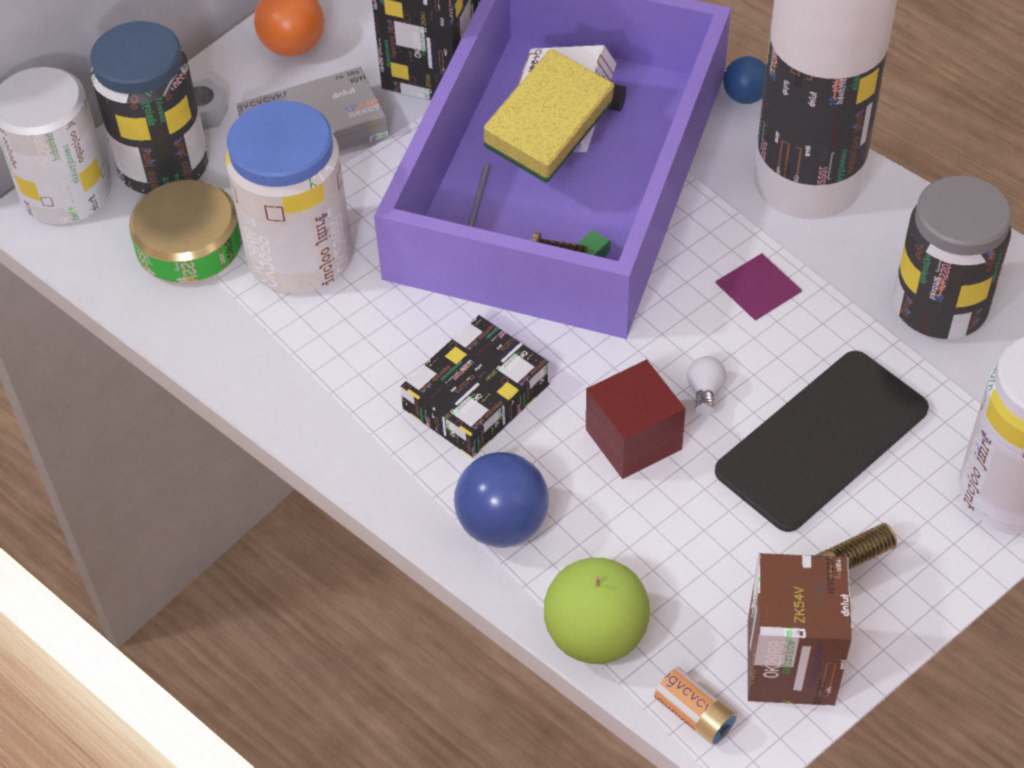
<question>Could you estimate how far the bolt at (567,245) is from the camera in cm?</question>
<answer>144</answer>
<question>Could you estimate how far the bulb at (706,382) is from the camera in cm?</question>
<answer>136</answer>
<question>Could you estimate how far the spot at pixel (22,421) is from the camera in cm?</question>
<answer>175</answer>
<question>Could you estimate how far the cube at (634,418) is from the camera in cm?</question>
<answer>131</answer>
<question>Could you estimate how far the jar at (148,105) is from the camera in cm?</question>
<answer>143</answer>
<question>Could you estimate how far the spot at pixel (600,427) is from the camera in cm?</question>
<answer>133</answer>
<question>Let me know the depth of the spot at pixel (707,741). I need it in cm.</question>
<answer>121</answer>
